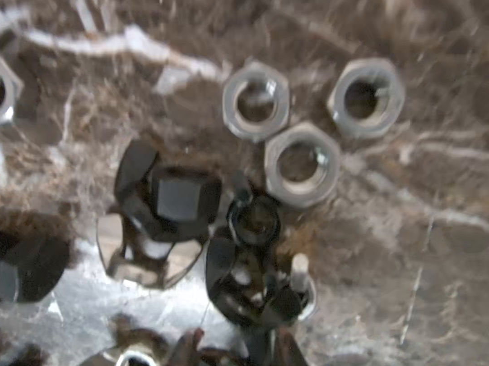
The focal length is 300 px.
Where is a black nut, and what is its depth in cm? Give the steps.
Position in the image: (186, 191)
Endpoints: (152, 193), (220, 197)
Apparent size = √((220 − 152)² + (197 − 193)²) = 68 px
Real size ≈ 2.1 cm
Depth = focal length × real size ÷ apparent size = 300 × 2.1 ÷ 68 = 9.3 cm
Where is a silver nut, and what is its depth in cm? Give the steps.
Position in the image: (370, 76)
Endpoints: (337, 81), (398, 115)
Apparent size = √((398 − 337)² + (115 − 81)²) = 70 px
Real size ≈ 2.1 cm
Depth = focal length × real size ÷ apparent size = 300 × 2.1 ÷ 70 = 9.0 cm
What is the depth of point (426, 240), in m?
0.109
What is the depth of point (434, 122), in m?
0.101
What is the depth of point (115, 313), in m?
0.125
